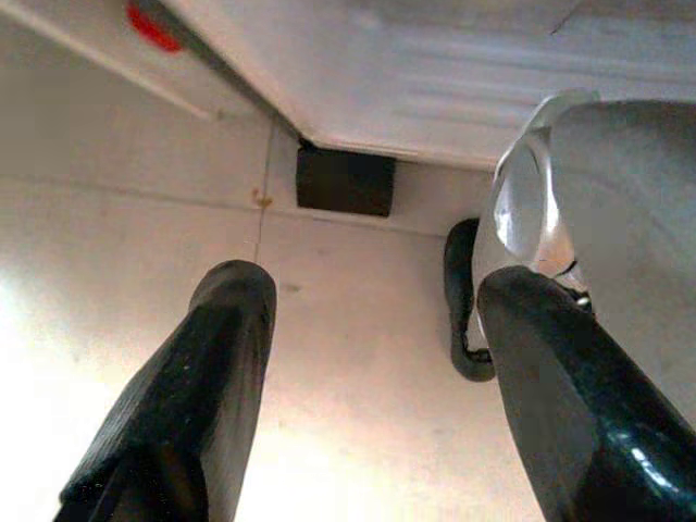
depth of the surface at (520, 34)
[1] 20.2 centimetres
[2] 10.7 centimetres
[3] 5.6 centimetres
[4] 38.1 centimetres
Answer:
[4] 38.1 centimetres
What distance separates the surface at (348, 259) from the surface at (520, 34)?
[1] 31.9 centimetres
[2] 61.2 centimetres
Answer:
[1] 31.9 centimetres
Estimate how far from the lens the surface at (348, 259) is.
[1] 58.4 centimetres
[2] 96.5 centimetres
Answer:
[1] 58.4 centimetres
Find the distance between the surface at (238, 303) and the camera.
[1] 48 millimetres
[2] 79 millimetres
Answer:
[2] 79 millimetres
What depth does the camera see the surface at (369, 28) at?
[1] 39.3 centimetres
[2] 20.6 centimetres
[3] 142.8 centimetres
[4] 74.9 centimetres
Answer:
[1] 39.3 centimetres
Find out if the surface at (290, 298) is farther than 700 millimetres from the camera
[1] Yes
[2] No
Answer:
[2] No
